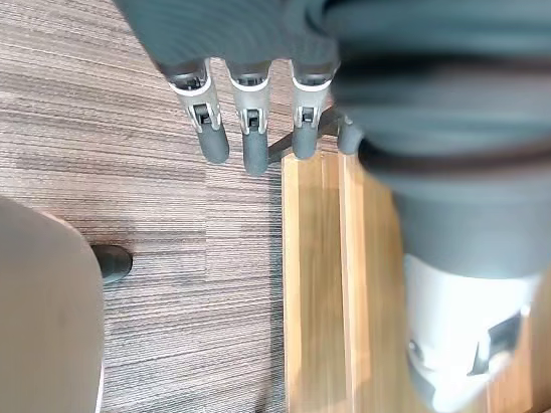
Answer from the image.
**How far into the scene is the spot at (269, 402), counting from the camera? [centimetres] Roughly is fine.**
62 cm

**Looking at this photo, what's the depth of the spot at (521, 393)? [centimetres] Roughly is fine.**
26 cm

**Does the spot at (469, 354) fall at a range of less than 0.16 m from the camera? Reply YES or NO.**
YES

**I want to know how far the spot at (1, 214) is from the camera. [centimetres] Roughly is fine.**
12 cm

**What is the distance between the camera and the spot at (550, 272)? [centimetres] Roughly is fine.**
30 cm

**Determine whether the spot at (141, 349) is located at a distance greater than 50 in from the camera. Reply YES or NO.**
NO

